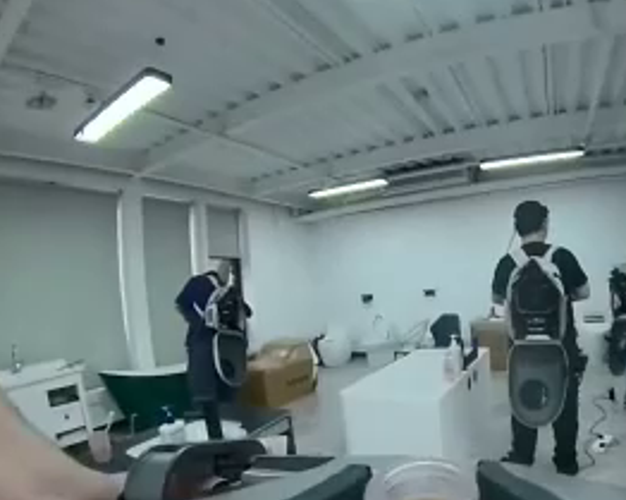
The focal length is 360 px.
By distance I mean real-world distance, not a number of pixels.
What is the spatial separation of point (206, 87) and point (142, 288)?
7.952 feet

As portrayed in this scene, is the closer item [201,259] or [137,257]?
[137,257]

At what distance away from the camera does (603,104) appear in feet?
9.11

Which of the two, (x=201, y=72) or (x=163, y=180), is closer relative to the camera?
(x=201, y=72)

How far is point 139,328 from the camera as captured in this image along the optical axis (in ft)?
13.52

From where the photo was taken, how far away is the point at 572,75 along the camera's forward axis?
2381 mm

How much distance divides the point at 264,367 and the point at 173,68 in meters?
2.97

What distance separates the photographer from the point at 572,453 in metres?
1.52

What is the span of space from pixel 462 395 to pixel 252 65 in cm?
283.3

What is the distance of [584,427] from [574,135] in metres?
2.97

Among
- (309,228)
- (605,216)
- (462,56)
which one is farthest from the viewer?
(309,228)

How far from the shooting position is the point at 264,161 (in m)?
4.68

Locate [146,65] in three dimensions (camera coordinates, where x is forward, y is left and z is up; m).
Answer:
(2.500, 1.230, 1.290)

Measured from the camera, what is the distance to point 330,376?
196.15 inches

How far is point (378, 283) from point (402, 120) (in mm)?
2583

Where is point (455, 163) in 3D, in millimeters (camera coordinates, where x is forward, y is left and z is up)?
(4320, -1765, 1144)

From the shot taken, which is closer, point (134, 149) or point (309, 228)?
point (134, 149)

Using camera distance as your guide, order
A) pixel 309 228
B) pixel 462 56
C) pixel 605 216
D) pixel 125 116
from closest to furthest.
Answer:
pixel 462 56
pixel 125 116
pixel 605 216
pixel 309 228

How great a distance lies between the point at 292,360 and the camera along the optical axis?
13.825 ft

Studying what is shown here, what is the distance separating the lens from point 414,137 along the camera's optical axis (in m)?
4.00

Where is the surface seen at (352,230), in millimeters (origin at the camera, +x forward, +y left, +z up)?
(5648, -600, 303)

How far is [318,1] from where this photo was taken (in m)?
1.95

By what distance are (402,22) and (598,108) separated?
2.44 metres
